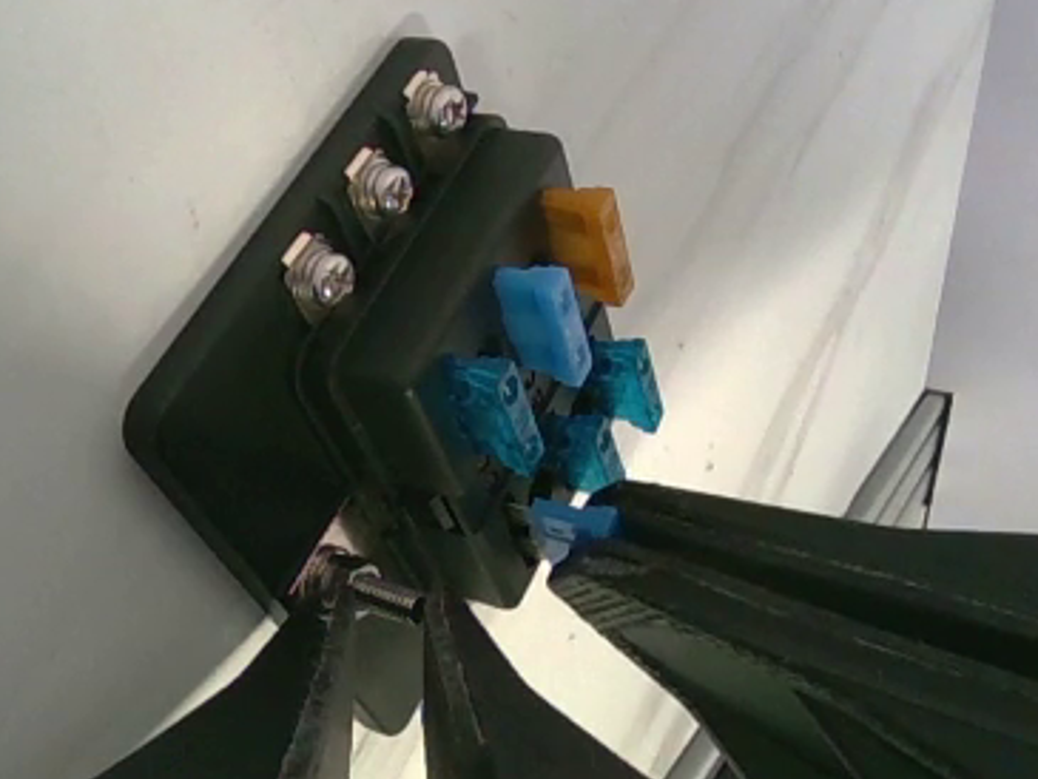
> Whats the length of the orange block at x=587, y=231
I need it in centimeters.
1.6 centimeters
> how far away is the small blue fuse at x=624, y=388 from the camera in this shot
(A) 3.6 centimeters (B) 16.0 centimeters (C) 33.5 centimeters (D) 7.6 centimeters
B
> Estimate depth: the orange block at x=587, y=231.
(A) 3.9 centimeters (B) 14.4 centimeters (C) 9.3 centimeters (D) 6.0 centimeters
B
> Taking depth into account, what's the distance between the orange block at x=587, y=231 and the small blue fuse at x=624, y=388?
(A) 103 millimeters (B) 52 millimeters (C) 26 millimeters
C
